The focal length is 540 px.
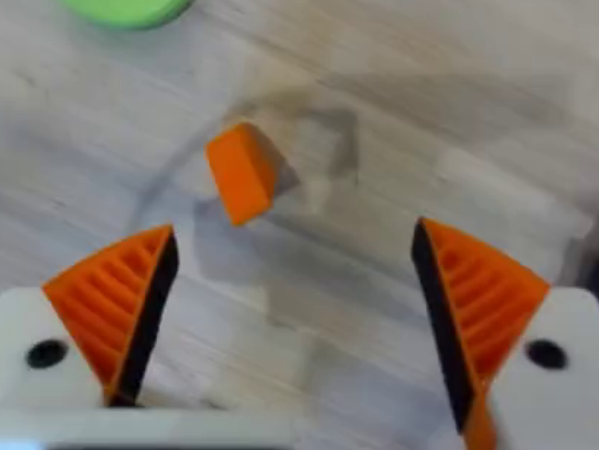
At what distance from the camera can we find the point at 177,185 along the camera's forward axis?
0.33 metres

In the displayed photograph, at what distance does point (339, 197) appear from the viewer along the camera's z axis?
0.33m

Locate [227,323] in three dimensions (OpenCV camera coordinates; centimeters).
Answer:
(-4.7, 6.4, 34.6)

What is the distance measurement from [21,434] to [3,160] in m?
0.25

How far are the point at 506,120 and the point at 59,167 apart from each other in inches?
10.62

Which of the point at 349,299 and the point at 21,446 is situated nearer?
the point at 21,446

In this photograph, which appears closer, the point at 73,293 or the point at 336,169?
the point at 73,293

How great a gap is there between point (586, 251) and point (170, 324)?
26.6 centimetres

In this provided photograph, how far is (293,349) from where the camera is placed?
352 millimetres

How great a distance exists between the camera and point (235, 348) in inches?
13.80

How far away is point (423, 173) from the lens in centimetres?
32.7

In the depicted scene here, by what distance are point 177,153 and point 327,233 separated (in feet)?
0.34

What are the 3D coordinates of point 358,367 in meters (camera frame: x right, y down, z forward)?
(0.038, 0.093, 0.355)

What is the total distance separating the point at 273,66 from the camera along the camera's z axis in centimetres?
31.1

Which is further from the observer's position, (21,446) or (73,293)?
(73,293)

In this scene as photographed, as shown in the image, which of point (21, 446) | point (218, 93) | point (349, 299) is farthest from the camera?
point (349, 299)

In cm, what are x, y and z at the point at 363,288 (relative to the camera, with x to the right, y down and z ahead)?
(4.1, 4.0, 34.3)

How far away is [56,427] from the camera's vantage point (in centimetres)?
12.0

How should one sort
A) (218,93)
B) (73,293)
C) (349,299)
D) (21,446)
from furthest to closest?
(349,299)
(218,93)
(73,293)
(21,446)

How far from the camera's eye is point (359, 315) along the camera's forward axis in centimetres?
34.7

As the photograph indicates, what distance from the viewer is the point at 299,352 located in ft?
1.16

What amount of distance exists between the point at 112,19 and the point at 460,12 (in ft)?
0.64

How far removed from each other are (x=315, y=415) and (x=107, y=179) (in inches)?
8.11
